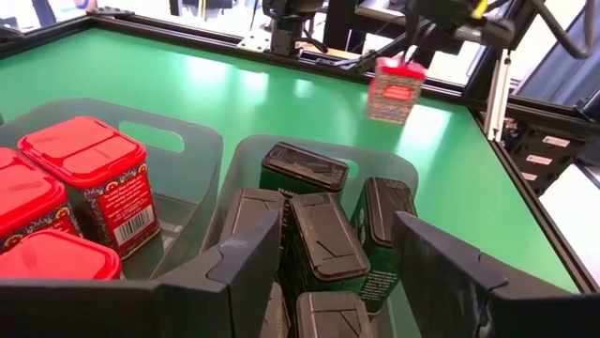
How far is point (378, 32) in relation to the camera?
827 millimetres

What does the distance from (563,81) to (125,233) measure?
9.272ft

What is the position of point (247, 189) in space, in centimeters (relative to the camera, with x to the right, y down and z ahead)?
(-3.3, 1.0, 18.3)

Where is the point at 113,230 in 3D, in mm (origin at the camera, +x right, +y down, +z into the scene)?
(-125, 38, 199)

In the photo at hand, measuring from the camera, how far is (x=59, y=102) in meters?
0.226

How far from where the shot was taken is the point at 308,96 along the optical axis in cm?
48.3

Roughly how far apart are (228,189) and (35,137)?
0.408 ft

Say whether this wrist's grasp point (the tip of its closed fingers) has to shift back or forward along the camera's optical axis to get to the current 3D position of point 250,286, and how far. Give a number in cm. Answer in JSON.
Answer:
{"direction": "back", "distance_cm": 3.5}

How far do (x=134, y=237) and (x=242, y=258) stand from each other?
185 millimetres

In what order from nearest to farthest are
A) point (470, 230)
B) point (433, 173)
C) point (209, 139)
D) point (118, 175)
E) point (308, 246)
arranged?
point (308, 246)
point (118, 175)
point (209, 139)
point (470, 230)
point (433, 173)

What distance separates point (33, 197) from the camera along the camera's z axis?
0.153 meters

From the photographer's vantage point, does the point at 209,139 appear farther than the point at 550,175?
No

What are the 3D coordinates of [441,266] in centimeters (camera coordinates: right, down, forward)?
(3.2, 2.2, 7.0)

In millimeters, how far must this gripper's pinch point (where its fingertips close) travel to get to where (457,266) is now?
51

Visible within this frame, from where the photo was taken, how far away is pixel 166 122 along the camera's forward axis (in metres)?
0.236

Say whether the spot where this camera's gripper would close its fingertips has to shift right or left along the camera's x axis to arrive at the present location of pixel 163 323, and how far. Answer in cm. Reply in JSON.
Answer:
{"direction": "left", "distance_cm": 2.8}

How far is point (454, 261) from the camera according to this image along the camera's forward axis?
0.218 ft

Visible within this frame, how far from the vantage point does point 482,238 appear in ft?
0.988

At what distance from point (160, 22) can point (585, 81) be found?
2.592 m

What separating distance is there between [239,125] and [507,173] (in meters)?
0.362

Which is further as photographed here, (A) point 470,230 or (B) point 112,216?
(A) point 470,230

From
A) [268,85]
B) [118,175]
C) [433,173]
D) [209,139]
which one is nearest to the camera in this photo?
[118,175]

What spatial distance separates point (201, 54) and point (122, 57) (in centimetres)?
12.7

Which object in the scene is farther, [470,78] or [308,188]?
[470,78]

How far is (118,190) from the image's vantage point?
189 mm

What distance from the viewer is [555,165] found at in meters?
0.575

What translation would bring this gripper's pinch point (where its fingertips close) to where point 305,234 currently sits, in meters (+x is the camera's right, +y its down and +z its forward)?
(-0.009, 0.013, 0.047)
